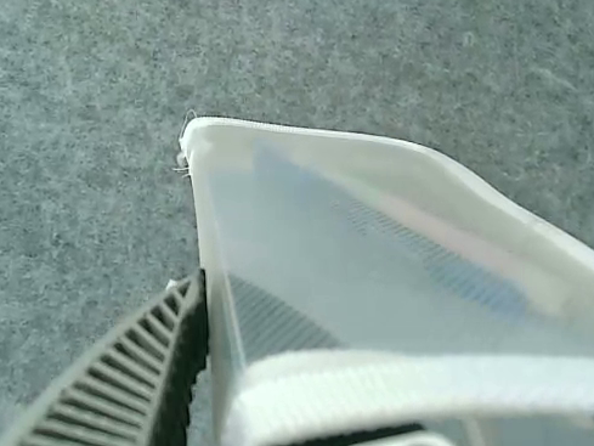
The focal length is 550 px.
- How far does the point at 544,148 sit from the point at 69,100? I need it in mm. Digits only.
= 225
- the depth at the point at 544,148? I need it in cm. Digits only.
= 27
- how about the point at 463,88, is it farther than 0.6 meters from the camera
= No.
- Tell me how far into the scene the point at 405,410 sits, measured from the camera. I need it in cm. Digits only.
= 8
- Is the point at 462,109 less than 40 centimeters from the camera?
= Yes.
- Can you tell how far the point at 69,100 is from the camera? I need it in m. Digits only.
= 0.25
